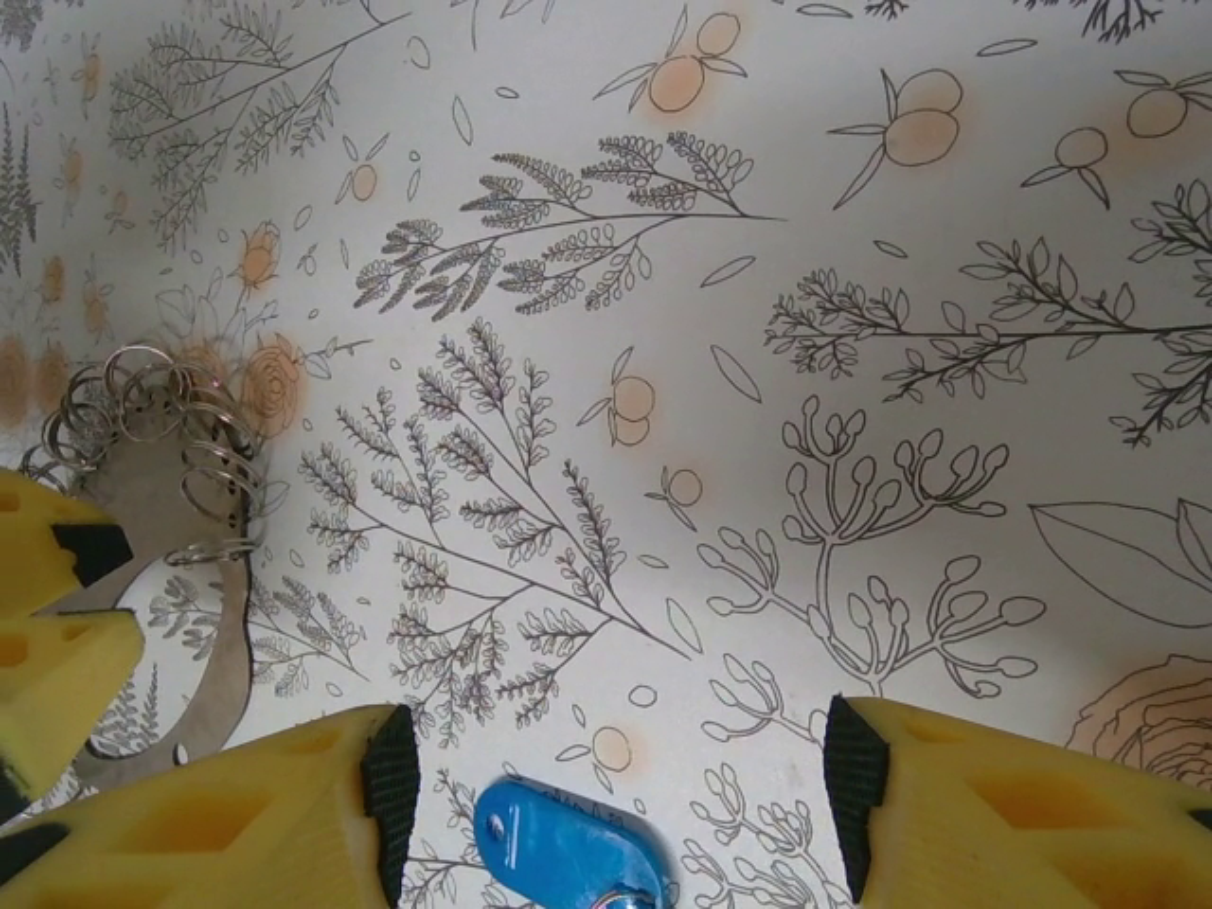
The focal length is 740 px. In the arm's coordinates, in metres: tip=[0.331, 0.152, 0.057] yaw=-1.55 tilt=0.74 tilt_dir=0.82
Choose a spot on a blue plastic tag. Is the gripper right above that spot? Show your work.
Blue plastic tag: at (570, 860)
Going straight down, the gripper lands at: (757, 665)
Gap right in the picture: about -0.040 m
Gap up in the picture: about -0.043 m
Picture right, in the arm's axes = (cos(yaw), sin(yaw)) = (cos(-1.55), sin(-1.55)) = (0.021, -1.000)
Picture up, in the arm's axes = (-sin(yaw), cos(yaw)) = (1.000, 0.021)
Move = gap right * picture right + gap up * picture up = -0.040 * (0.021, -1.000) + (-0.043) * (1.000, 0.021) = (-0.044, 0.039) m
Target = tip + move = (0.331, 0.152) + (-0.044, 0.039) = (0.287, 0.191) m
Distance to move = sqrt((-0.044)^2 + 0.039^2) = 0.059 m
Lined up (within 0.02 m)? 0.059 >= 0.02, so no
